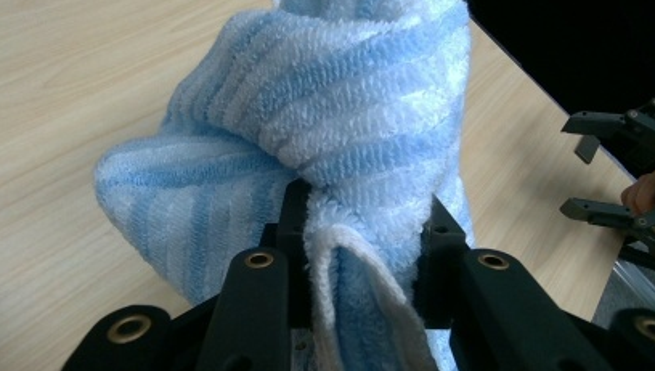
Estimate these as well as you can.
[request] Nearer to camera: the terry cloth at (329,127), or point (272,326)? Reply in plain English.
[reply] Point (272,326) sits closer.
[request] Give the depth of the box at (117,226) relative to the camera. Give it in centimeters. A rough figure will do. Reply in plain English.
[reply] I don't see the box anywhere in the frame.
